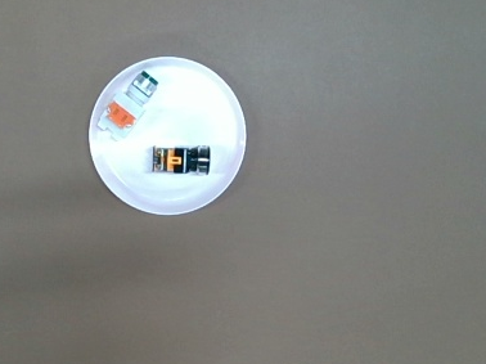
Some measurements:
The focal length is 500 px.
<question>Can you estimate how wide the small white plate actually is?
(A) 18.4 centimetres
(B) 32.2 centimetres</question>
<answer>A</answer>
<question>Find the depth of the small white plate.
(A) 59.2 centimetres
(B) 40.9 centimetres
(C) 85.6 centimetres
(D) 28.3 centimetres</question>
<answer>A</answer>
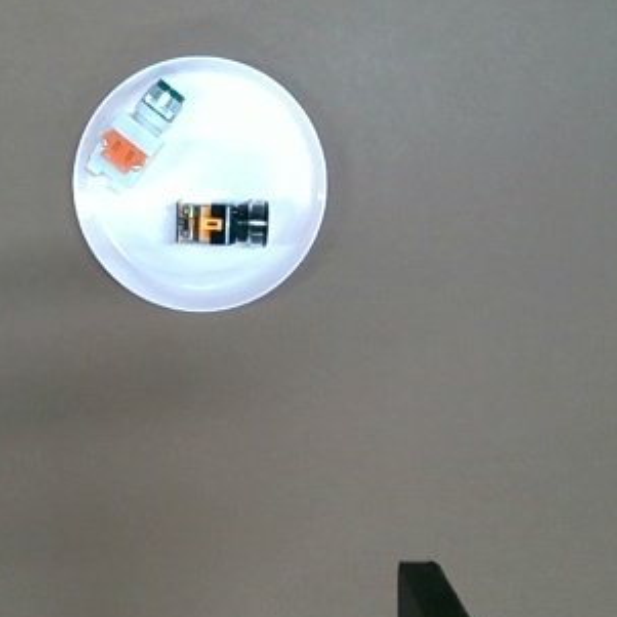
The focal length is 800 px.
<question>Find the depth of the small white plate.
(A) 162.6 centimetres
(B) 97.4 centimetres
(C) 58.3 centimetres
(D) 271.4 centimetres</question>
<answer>C</answer>
